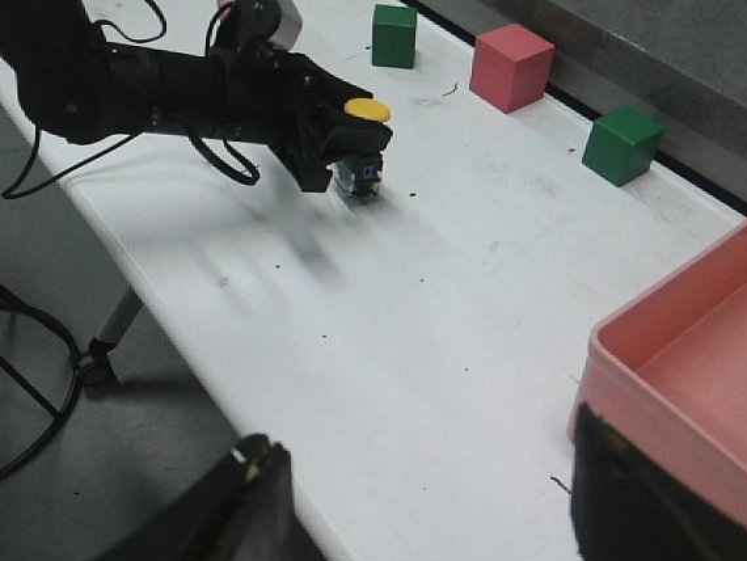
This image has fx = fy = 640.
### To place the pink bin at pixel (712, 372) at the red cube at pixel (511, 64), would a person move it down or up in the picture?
Up

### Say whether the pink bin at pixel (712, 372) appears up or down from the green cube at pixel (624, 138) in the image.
Down

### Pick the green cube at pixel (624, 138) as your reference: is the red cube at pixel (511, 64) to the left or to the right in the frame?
Left

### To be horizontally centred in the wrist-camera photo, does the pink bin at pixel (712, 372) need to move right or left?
Left

